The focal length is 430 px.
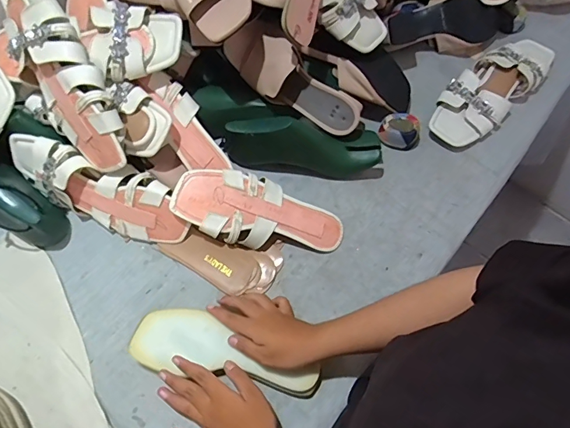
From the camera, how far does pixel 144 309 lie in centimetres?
58.9

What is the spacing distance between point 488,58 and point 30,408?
2.810 ft

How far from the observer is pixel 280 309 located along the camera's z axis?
0.569 metres

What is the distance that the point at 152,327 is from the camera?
21.31 inches

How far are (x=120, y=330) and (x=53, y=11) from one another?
406mm

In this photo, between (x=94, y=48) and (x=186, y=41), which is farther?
(x=186, y=41)

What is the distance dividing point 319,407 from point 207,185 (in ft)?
1.052

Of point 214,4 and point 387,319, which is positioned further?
point 214,4

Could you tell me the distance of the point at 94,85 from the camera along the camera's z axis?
531 millimetres

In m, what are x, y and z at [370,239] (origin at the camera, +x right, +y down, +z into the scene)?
(0.127, 0.037, 0.631)

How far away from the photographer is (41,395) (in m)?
0.532

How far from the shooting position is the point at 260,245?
606 mm

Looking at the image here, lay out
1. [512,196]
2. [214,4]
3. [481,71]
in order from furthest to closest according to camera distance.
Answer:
1. [512,196]
2. [481,71]
3. [214,4]

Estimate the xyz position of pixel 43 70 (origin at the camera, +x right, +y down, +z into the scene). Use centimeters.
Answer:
(-30.2, -18.0, 53.4)

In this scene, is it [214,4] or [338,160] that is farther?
[338,160]

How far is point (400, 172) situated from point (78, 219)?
19.55 inches

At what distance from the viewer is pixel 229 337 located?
0.537m

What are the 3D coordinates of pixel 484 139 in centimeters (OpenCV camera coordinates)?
(32.6, -12.2, 69.6)

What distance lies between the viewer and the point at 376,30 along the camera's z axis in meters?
0.638

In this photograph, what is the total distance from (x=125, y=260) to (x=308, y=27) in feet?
1.347

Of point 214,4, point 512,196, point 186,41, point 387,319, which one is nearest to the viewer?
point 387,319

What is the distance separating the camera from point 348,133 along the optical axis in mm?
630

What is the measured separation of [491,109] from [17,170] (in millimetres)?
732
